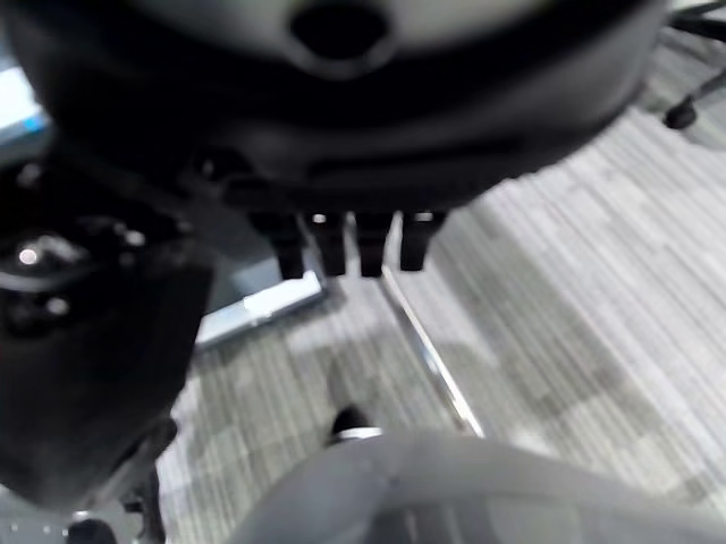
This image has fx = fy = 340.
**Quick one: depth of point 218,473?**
Around 54.2 centimeters

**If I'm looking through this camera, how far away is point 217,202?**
Around 6.8 centimeters

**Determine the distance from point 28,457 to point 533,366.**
Around 63.7 centimeters

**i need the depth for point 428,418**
Around 55.6 centimeters

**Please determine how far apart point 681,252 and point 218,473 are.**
Around 89.5 centimeters

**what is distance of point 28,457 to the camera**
Around 6.4 centimeters

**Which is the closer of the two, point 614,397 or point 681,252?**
Point 614,397

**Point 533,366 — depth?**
Around 58.7 centimeters

